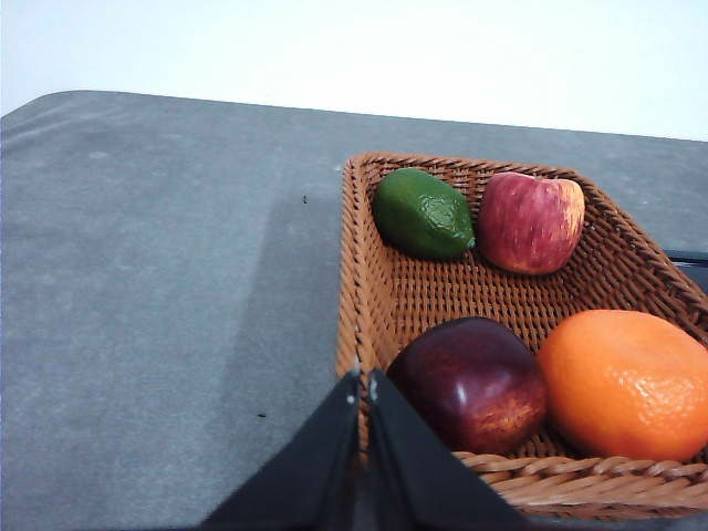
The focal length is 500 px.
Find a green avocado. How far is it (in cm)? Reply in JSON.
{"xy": [422, 215], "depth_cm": 34.8}
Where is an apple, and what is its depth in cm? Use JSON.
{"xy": [529, 220], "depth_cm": 33.1}
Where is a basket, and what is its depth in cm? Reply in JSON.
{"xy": [396, 295], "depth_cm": 33.6}
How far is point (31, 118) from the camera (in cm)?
57.3
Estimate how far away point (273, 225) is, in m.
0.422
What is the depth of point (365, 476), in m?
0.209
